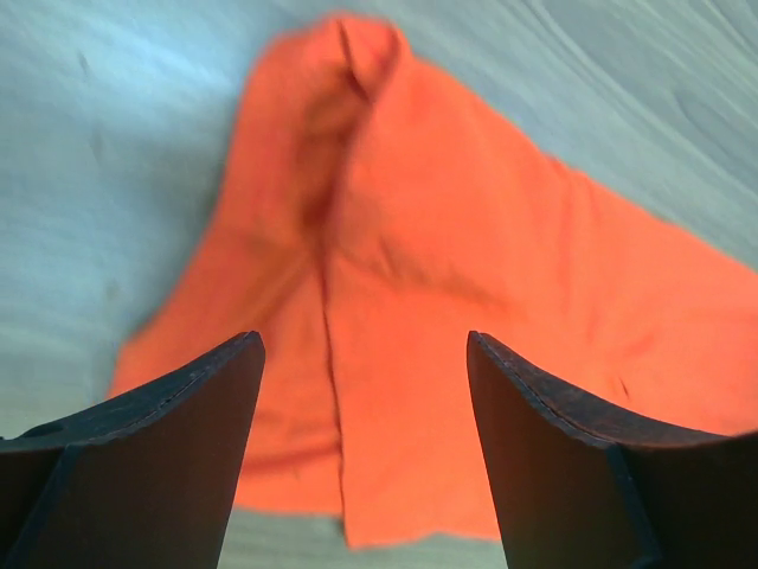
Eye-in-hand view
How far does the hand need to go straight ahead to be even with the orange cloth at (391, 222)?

I'd say 61 mm.

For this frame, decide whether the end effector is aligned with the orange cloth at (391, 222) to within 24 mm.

Yes.

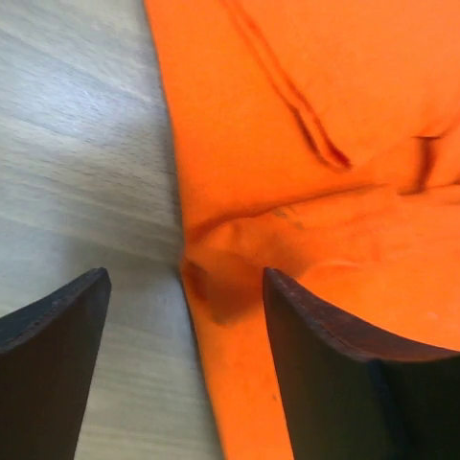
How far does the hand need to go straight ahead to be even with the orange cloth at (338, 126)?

I'd say 59 mm.

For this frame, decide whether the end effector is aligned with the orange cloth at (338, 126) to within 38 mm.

No.

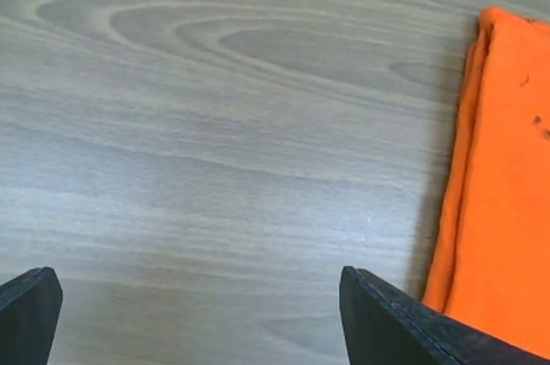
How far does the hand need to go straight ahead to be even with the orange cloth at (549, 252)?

I'd say 86 mm.

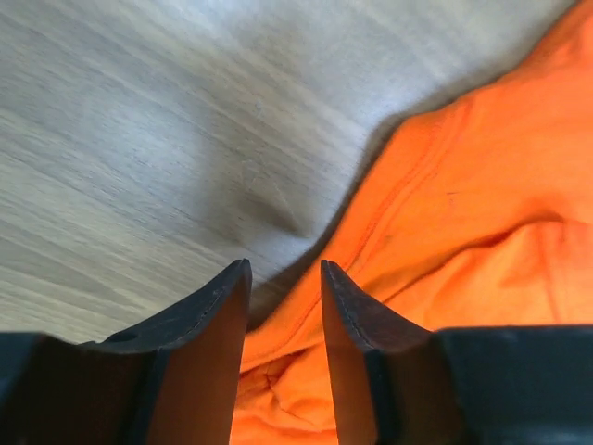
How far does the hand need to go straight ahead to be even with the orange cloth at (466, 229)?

I'd say 24 mm.

